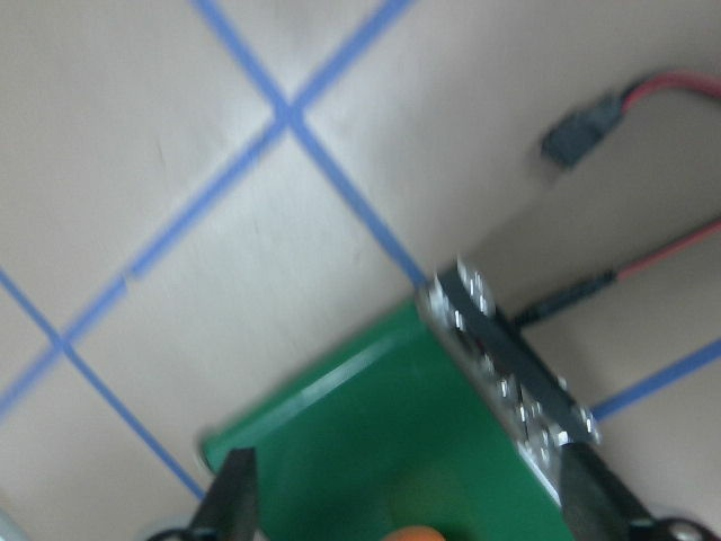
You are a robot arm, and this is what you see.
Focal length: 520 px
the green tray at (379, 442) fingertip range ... 9.9 centimeters
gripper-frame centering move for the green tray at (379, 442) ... left by 0.6 centimeters and down by 3.6 centimeters
